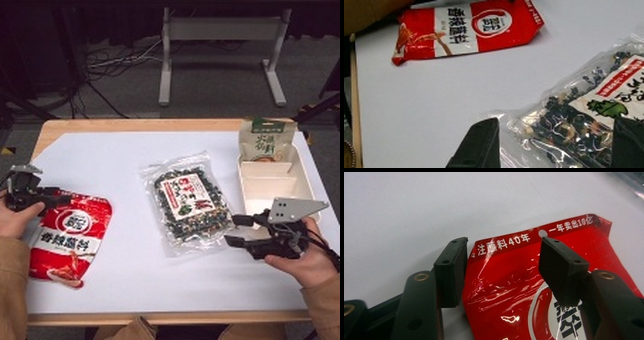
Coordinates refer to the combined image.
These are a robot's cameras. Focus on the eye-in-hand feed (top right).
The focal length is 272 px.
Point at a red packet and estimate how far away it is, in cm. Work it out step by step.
Position in the image: (469, 26)
Opposite edges: (398, 39), (539, 15)
Apparent span = sqrt((539 - 398)^2 + (39 - 15)^2) = 143 px
Actual span ≈ 20.4 cm
Depth = focal length * actual span / apparent span = 272 * 20.4 / 143 = 38.8 cm
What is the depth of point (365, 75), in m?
0.349
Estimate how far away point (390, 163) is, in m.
0.247
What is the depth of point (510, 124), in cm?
25.4
